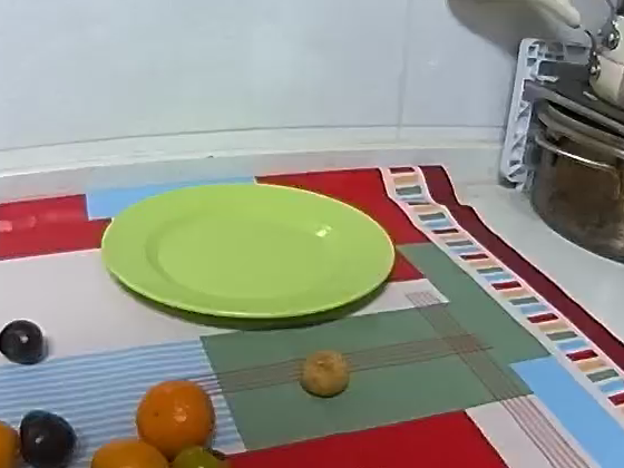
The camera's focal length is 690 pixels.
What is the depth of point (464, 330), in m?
0.456
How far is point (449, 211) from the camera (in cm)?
61.7
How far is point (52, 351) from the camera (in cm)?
42.4
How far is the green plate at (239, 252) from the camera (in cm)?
51.9
